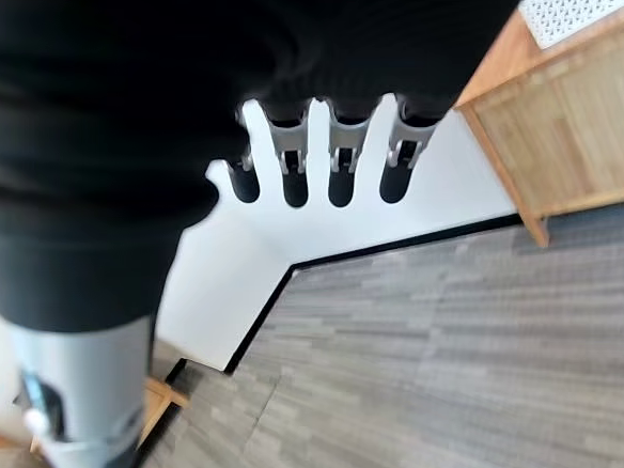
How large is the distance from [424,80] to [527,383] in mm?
757

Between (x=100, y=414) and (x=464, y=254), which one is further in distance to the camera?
(x=464, y=254)

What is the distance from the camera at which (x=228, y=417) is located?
1.20 meters

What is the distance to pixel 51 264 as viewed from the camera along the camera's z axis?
5.5 centimetres

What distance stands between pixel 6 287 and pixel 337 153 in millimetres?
126

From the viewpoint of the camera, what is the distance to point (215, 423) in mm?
1227

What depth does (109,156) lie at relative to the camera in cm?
5.0

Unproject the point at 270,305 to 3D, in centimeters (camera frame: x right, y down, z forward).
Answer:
(-19.9, 34.4, 159.9)

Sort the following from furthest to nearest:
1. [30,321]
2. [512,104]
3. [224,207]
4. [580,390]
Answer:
[224,207], [512,104], [580,390], [30,321]

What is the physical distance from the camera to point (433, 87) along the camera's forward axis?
0.08m

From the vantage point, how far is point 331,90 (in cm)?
8.0

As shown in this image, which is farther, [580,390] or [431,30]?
[580,390]

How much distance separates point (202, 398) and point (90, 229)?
1628 millimetres

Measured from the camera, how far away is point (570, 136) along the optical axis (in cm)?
68.8

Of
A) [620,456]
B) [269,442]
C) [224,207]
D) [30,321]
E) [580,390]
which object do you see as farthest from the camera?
[224,207]

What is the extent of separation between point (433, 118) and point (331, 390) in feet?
3.19

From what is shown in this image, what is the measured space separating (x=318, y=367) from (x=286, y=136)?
1036 mm

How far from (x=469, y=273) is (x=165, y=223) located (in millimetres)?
986

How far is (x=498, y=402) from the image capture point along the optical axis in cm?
65.7

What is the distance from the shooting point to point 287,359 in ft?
3.95

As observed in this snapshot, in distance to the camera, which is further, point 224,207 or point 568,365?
point 224,207

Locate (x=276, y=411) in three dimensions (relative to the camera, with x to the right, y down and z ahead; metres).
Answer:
(-0.115, 0.571, 1.047)

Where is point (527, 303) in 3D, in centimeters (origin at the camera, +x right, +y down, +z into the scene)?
(47.3, 15.6, 76.2)
